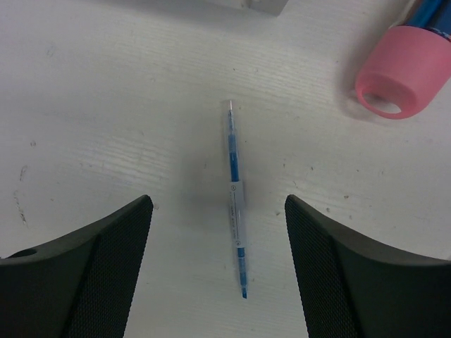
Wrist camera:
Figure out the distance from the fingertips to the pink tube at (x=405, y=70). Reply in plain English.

The fingertips are 12.7 centimetres from the pink tube at (x=405, y=70).

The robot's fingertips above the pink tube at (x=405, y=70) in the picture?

No.

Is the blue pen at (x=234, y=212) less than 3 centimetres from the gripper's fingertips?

No.

